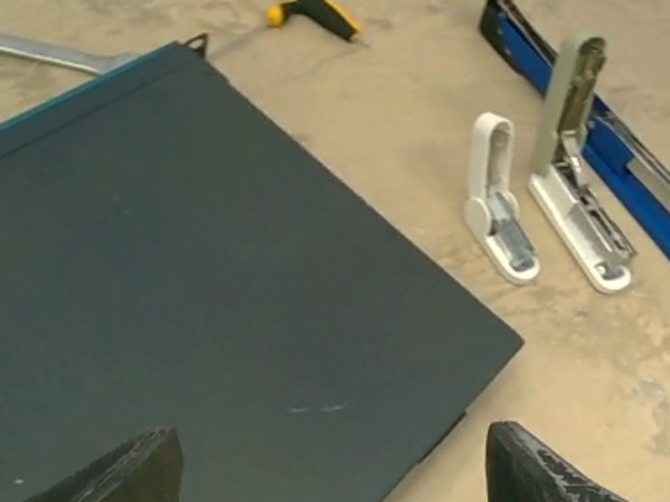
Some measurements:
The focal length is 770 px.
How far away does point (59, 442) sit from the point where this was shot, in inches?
Point (59, 442) sits about 13.4 in away.
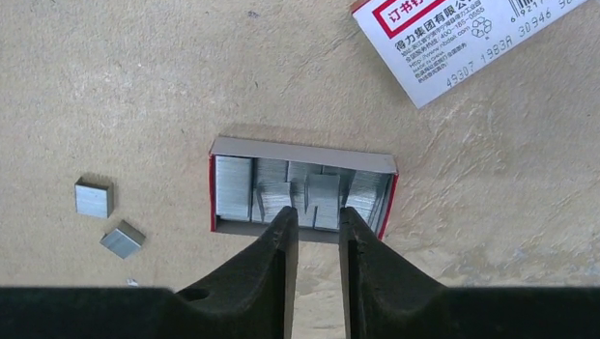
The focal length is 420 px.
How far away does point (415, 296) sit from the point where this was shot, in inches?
Point (415, 296) sits about 2.8 in away.
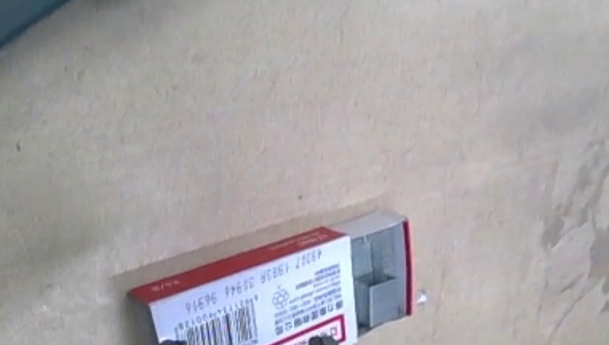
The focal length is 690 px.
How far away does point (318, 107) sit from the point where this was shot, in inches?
Point (318, 107) sits about 8.6 in away.
